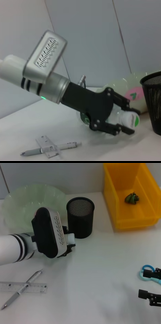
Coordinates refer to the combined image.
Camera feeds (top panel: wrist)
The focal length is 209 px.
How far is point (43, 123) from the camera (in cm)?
65.9
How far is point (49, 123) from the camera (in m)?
0.64
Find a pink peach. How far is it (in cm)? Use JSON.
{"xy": [133, 94], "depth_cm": 50.0}
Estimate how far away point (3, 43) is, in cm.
87.7
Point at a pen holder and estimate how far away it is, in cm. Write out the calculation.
Pixel: (157, 104)
Edges: (154, 73), (154, 131)
Size in pixels = 131 − 73 = 58 px
Real size ≈ 11.4 cm
Distance = focal length × real size ÷ size in pixels = 209 × 11.4 ÷ 58 = 41.1 cm
